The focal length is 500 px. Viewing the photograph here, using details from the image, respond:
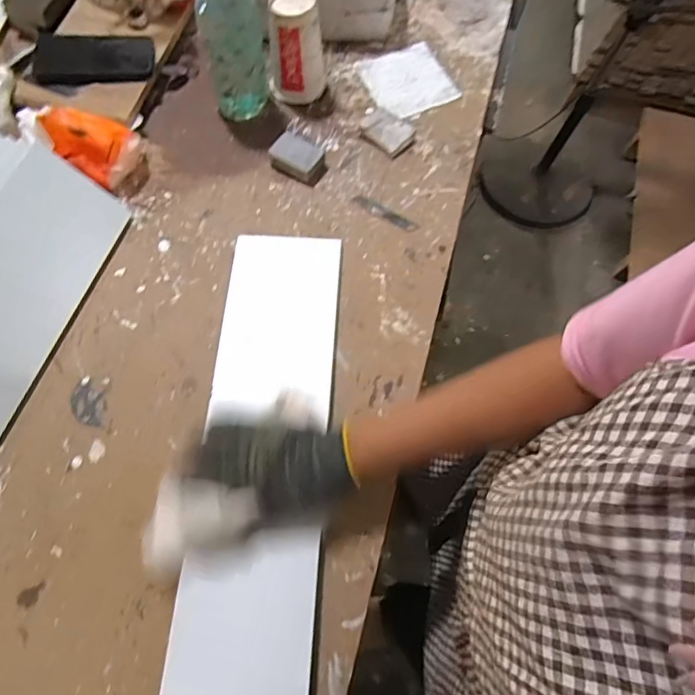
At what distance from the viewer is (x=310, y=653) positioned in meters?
0.476

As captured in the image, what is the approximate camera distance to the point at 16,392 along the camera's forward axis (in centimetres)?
54.3

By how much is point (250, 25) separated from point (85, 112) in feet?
0.843

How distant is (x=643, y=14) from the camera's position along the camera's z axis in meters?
1.117

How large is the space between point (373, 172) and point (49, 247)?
43.6 cm

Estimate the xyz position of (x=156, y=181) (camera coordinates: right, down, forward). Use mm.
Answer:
(-273, -234, 689)

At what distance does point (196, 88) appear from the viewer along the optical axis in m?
0.771

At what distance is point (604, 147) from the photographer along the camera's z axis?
1.751 meters

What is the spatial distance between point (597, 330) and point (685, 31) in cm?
167.4

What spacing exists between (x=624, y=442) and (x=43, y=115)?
74.6cm

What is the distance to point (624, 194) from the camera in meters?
1.675

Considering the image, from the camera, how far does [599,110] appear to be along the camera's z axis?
1.800 meters

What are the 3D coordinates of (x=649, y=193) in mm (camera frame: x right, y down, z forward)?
(944, -484, 1663)

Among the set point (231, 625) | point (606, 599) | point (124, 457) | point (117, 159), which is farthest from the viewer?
point (117, 159)

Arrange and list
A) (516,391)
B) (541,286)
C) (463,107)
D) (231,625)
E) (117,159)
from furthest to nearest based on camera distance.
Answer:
(541,286) > (463,107) > (117,159) > (231,625) > (516,391)

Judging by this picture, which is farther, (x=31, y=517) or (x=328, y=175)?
(x=328, y=175)

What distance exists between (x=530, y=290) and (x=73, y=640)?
4.784 ft

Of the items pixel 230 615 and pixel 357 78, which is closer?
pixel 230 615

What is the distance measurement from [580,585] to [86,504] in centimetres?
49.6

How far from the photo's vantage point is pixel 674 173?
1682 mm

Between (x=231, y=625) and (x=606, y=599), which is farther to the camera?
(x=231, y=625)

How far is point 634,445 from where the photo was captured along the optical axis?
23.0cm

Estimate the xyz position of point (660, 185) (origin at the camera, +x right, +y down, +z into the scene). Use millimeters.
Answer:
(979, -508, 1667)
